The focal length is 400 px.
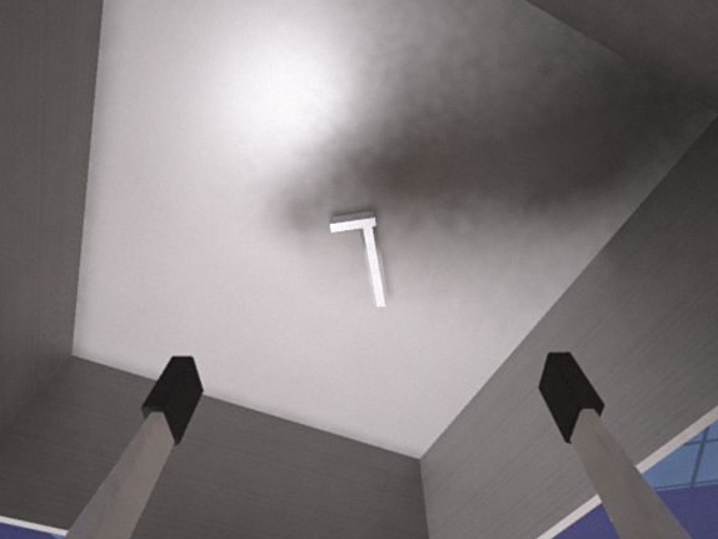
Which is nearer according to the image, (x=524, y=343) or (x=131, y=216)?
(x=131, y=216)

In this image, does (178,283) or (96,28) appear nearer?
(96,28)

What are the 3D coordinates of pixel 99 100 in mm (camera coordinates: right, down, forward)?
(-96, -62, 148)

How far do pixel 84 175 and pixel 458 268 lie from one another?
0.161 metres

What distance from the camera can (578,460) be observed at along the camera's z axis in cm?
14.7

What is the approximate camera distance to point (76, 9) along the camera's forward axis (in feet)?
0.400

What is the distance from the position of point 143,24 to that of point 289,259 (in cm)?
9.9

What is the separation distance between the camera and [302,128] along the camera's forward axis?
0.498 ft

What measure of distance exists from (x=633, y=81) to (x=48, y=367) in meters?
0.275

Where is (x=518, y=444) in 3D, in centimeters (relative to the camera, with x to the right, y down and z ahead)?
(7.1, 7.8, 17.9)

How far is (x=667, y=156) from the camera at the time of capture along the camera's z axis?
0.508 ft

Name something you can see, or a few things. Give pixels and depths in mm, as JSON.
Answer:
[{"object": "bin", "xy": [222, 249], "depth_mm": 179}, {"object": "hex key", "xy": [369, 249], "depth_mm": 171}]

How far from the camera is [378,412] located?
0.232m

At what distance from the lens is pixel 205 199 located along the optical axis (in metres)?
0.167

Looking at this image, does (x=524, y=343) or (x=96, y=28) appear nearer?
(x=96, y=28)

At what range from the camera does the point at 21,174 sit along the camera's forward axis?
125 millimetres

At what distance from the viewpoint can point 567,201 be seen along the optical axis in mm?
165

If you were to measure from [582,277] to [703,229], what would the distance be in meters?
0.050
